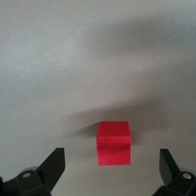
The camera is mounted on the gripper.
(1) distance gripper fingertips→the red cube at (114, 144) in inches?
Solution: 0.7
